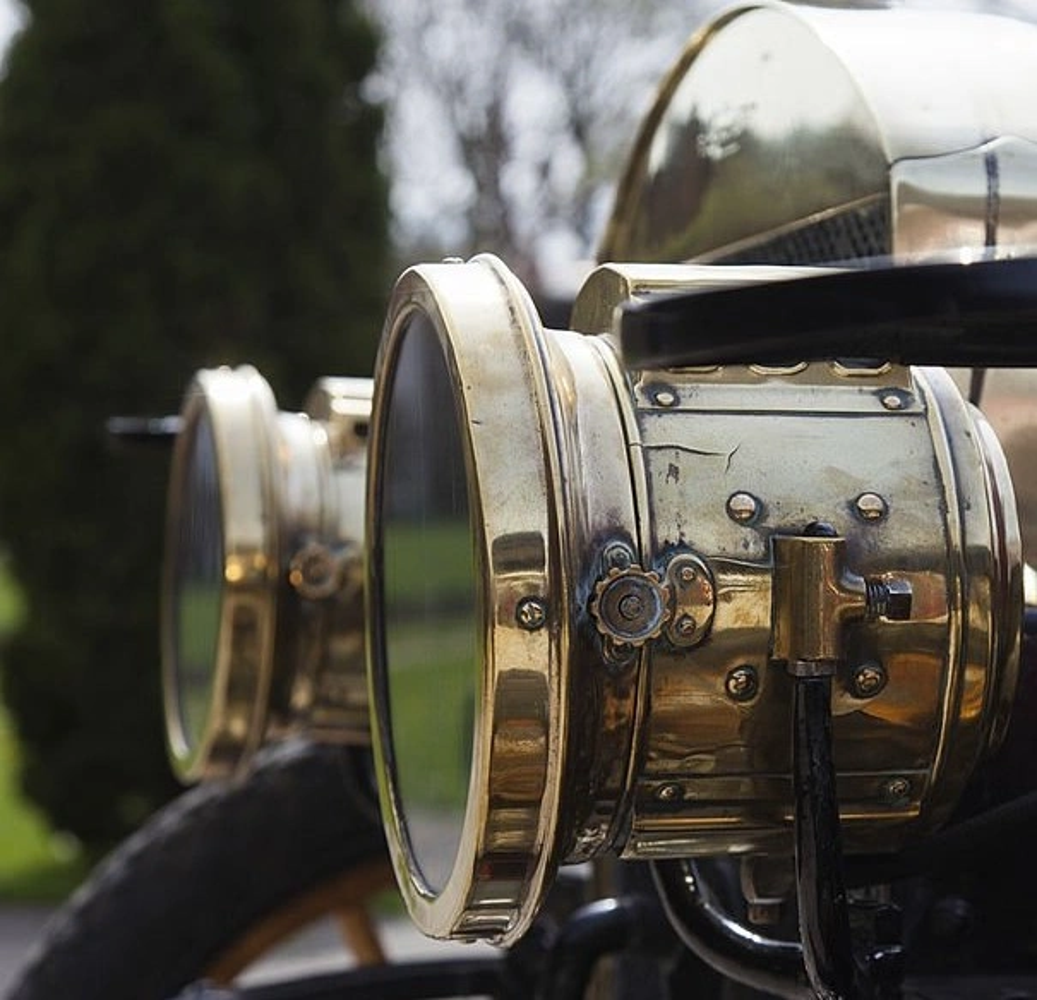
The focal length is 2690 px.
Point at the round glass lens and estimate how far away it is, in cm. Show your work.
Position in the image: (429, 602)
Endpoints: (419, 314), (434, 891)
Size in the image = √((434 − 419)² + (891 − 314)²) = 577 px
Physical size ≈ 23.6 cm
Distance from the camera = focal length × physical size ÷ size in the image = 2690 × 23.6 ÷ 577 = 110.0 cm
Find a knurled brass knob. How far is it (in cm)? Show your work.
Position in the image: (631, 606)
Endpoints: (599, 628), (664, 584)
Size in the image = √((664 − 599)² + (628 − 584)²) = 78 px
Physical size ≈ 2.6 cm
Distance from the camera = focal length × physical size ÷ size in the image = 2690 × 2.6 ÷ 78 = 89.7 cm
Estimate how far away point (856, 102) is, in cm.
110.1
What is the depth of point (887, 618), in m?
0.91
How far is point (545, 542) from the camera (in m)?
0.89
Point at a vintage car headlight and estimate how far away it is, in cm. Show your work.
Position in the image: (660, 592)
Endpoints: (372, 597), (1020, 577)
Size in the image = √((1020 − 372)² + (597 − 577)²) = 648 px
Physical size ≈ 22.3 cm
Distance from the camera = focal length × physical size ÷ size in the image = 2690 × 22.3 ÷ 648 = 92.6 cm
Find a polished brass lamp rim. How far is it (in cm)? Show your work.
Position in the image: (506, 601)
Endpoints: (480, 261), (501, 940)
Size in the image = √((501 − 480)² + (940 − 261)²) = 679 px
Physical size ≈ 22.8 cm
Distance from the camera = focal length × physical size ÷ size in the image = 2690 × 22.8 ÷ 679 = 90.3 cm
